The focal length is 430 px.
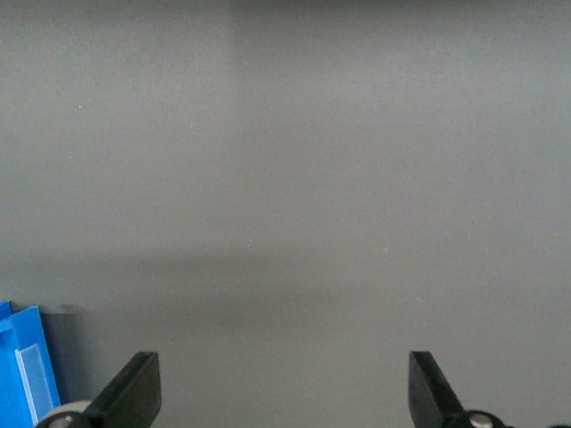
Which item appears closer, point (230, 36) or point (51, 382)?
point (230, 36)

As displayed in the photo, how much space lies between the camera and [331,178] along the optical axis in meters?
0.569

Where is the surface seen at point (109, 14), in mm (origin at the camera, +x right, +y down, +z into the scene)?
(-228, -258, 559)

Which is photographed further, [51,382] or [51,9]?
[51,382]

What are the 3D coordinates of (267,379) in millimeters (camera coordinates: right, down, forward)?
(-26, 245, 628)

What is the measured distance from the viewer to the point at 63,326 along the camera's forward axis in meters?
0.642

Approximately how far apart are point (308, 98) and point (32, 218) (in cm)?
42.6

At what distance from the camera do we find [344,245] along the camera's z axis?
582 millimetres

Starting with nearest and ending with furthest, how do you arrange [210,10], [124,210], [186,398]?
[210,10] → [124,210] → [186,398]

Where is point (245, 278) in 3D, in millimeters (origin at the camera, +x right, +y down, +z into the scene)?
(-56, 91, 603)

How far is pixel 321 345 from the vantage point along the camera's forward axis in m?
0.611

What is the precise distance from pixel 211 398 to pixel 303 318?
19.2 cm

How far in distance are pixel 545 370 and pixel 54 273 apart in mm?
723

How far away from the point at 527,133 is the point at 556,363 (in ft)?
1.084

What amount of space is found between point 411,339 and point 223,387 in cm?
28.7

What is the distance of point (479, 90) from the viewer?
53.2 cm

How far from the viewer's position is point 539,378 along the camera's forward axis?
0.588 meters

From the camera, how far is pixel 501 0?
0.513 m

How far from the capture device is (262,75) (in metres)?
0.554

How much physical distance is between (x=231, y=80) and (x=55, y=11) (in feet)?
0.808

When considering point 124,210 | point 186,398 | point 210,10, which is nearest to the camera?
point 210,10

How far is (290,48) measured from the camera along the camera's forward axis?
545 millimetres

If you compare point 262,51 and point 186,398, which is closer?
point 262,51
